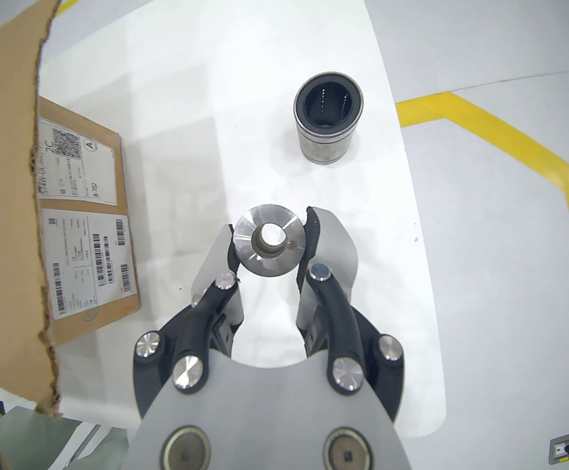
Looking through the camera, the linear bearing at (328, 133) is about 15.2 centimetres away.
The extra depth of the spot at pixel (397, 262) over the steel bushing at (286, 224) is 9.5 centimetres.
In the real scene, the steel bushing at (286, 224) and the spot at pixel (71, 224) are separated by 22.3 centimetres, point to point.
The spot at pixel (58, 87) and the spot at pixel (102, 68) sit about 10.0 centimetres from each other.
